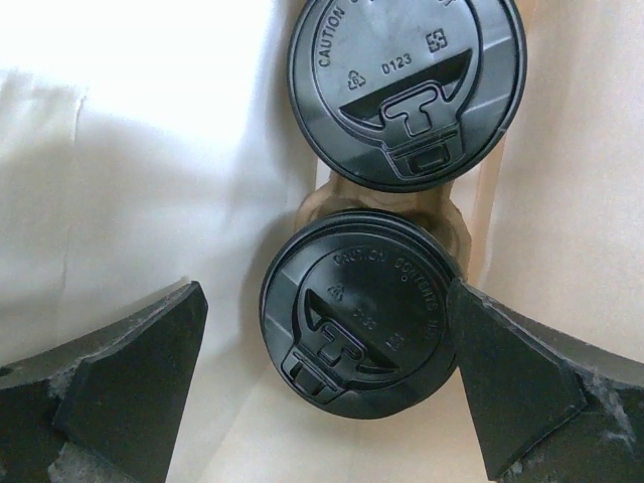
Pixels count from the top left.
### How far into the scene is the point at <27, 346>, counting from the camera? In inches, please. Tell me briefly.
Approximately 4.7 inches.

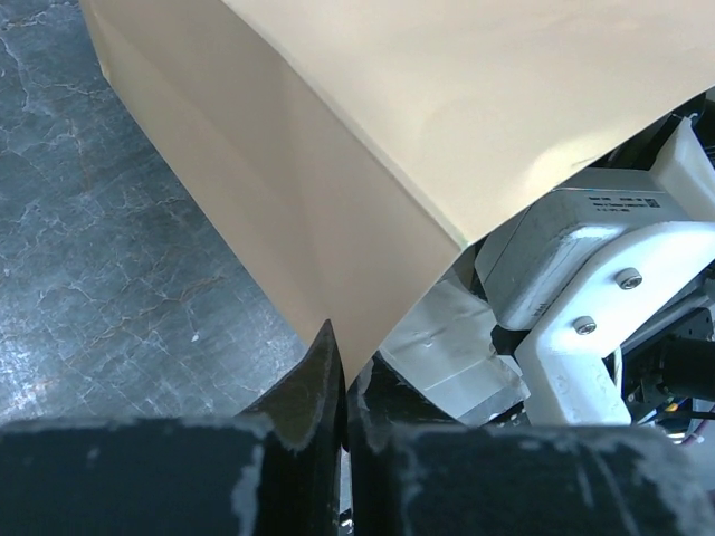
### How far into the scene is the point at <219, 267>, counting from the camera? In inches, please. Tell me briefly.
Approximately 12.2 inches.

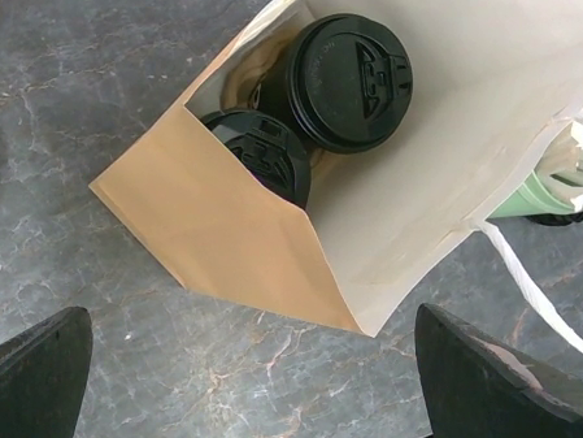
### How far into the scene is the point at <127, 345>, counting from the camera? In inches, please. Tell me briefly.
Approximately 16.7 inches.

